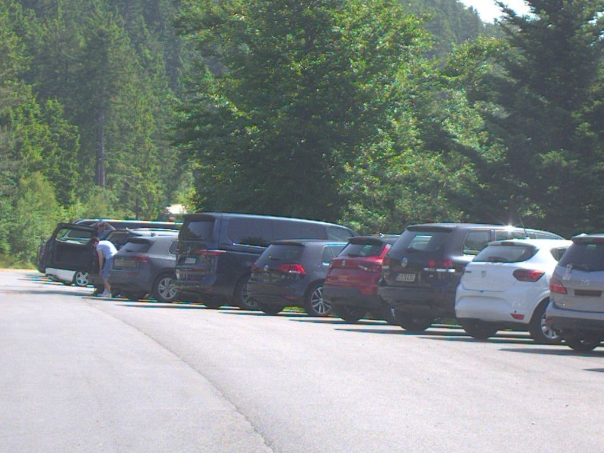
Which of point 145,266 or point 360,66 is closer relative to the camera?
point 145,266

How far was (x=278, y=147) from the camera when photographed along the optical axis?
162 ft

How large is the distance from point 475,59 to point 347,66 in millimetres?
3225

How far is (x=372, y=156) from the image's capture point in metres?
49.5

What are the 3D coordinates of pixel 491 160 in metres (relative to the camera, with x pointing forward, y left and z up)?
(43.35, -4.04, 1.39)

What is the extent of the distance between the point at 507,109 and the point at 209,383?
30.3 meters

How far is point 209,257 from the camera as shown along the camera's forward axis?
40079 mm

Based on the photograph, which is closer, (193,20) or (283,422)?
(283,422)

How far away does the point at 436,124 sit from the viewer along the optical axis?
51395 mm

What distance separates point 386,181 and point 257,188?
167 inches

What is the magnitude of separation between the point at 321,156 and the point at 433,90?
14.9 ft

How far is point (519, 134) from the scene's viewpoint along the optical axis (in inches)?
1651

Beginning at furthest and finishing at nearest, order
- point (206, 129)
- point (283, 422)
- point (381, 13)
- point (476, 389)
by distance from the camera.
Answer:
point (206, 129) > point (381, 13) > point (476, 389) > point (283, 422)

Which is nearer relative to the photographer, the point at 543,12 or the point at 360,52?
the point at 543,12

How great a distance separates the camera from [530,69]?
4321 cm

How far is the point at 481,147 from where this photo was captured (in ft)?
141

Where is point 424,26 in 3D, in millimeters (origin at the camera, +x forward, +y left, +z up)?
(50403, -3026, 4909)

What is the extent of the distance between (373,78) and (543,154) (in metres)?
7.83

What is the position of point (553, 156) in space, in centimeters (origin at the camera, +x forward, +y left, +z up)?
(4916, -608, 168)

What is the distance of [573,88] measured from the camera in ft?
143

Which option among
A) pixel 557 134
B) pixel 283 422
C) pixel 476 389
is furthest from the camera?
pixel 557 134

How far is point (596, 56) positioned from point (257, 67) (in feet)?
36.8

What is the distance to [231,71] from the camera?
192ft
